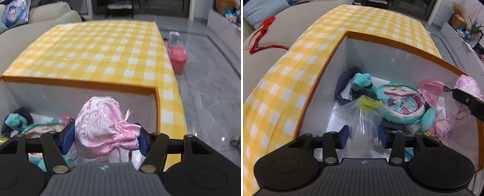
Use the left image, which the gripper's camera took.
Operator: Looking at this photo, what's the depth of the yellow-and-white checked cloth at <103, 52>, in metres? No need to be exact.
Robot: 0.47 metres.
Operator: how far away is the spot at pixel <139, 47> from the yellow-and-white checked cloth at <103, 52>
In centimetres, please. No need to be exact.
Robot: 12 centimetres.
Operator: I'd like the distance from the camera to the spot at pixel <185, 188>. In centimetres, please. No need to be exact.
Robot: 5 centimetres.
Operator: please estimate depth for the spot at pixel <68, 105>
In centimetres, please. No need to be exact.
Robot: 24 centimetres.
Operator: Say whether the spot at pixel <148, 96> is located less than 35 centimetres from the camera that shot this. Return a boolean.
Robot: True
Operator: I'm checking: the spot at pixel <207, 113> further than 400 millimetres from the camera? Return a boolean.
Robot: True
